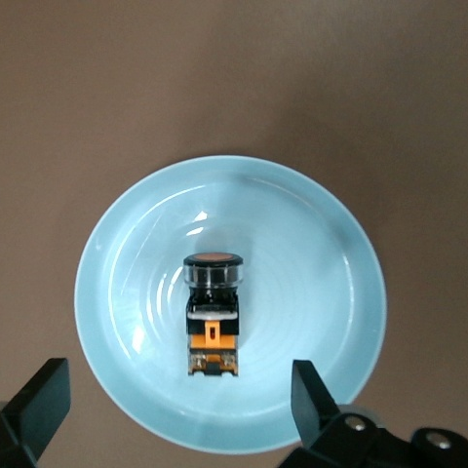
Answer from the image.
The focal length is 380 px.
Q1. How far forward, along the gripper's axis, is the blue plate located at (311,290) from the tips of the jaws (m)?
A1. 0.067

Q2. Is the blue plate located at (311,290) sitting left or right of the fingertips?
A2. right

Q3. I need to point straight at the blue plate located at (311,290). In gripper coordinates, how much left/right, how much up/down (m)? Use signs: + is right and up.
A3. (0.075, 0.025)

